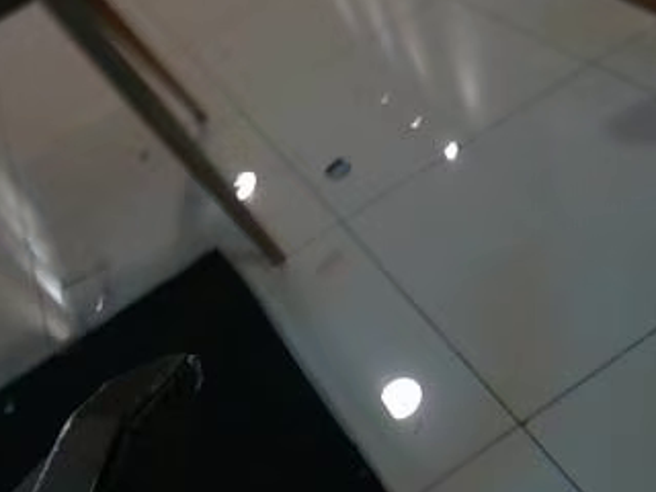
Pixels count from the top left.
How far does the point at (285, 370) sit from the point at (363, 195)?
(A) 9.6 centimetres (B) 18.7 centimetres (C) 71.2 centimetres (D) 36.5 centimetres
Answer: D
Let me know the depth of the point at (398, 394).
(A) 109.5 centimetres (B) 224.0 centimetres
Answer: A
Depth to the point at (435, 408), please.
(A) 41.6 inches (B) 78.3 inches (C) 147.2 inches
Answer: A
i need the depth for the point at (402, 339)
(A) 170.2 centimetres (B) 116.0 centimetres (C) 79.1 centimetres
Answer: B
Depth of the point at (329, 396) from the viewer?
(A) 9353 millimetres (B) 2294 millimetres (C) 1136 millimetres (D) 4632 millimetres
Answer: C
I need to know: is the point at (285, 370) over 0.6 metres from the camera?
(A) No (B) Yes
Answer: B
